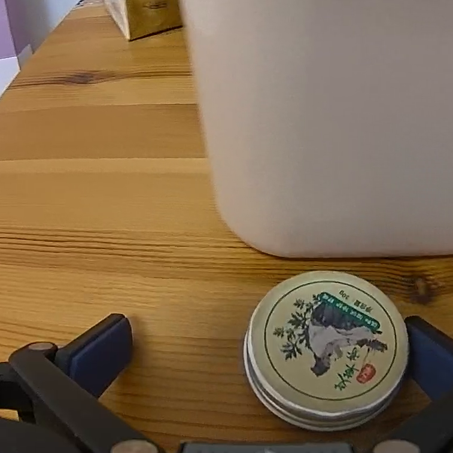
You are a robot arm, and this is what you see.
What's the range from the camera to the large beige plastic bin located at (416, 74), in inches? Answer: 3.9 in
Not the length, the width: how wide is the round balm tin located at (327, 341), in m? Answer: 0.048 m
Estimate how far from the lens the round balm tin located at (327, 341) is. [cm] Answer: 12.7 cm
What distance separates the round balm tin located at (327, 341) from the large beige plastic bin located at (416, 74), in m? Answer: 0.078 m
